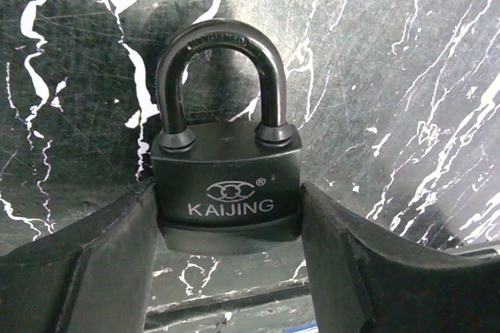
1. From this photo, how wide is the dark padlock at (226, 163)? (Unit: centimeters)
Approximately 5.2 centimeters.
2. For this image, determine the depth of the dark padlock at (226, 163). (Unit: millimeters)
Somewhere near 117 millimeters.
